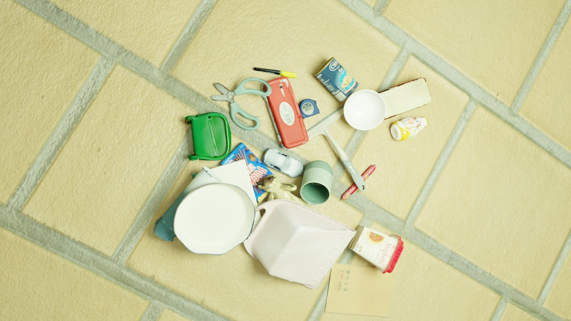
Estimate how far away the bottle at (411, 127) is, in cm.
122.9
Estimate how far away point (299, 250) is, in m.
1.072
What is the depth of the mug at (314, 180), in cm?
114.5
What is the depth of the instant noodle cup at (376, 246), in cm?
118.9
